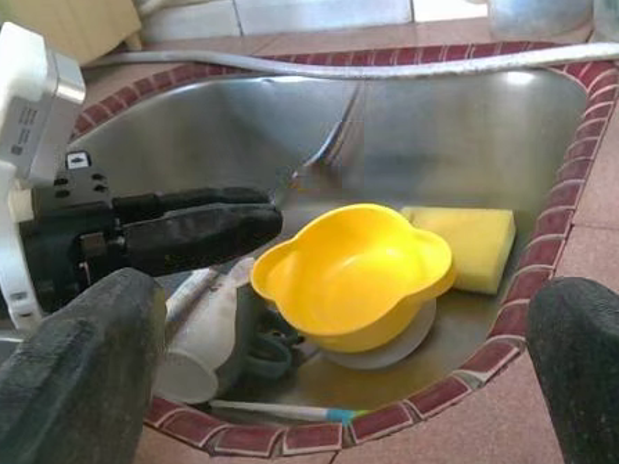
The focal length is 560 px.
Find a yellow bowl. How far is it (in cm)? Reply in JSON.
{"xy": [351, 280], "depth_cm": 41.0}
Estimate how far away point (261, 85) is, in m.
0.50
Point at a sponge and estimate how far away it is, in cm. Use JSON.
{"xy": [478, 234], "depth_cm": 42.7}
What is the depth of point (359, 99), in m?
0.45
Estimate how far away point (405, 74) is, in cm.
40.6
